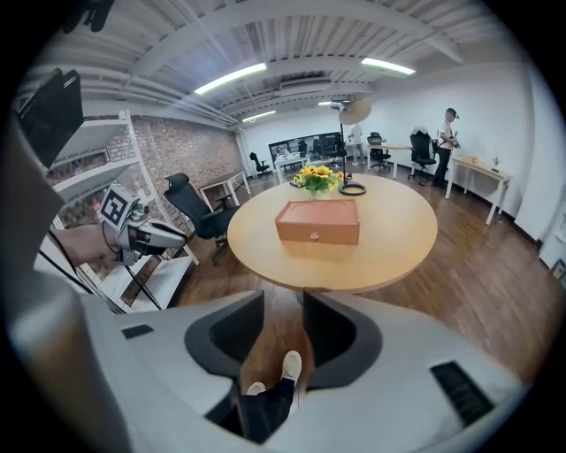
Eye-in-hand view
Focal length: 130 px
- more distant: pixel (181, 295) or pixel (199, 246): Pixel (199, 246)
- direct distance pixel (269, 285)–the box located at (317, 221): 98.0 cm
